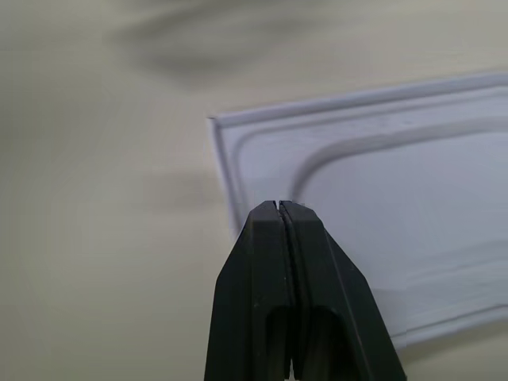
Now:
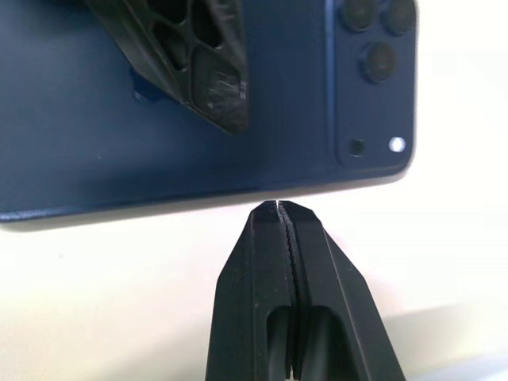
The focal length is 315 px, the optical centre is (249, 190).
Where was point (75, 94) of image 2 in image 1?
out of view
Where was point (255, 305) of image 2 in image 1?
on the gripper
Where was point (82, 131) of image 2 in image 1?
out of view
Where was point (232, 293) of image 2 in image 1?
on the gripper
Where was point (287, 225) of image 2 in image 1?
on the gripper
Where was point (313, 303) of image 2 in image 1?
on the gripper
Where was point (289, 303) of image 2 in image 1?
on the gripper
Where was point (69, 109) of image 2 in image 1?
out of view
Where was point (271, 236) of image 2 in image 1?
on the gripper
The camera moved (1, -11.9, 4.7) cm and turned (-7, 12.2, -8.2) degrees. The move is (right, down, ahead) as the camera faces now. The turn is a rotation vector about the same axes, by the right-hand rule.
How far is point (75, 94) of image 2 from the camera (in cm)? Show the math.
Match in image 1: out of view, so can't triangulate
Depth ≈ 9.3 cm
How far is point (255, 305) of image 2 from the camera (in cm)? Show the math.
Match in image 1: it moves with the camera, so can't triangulate
Depth ≈ 5.7 cm
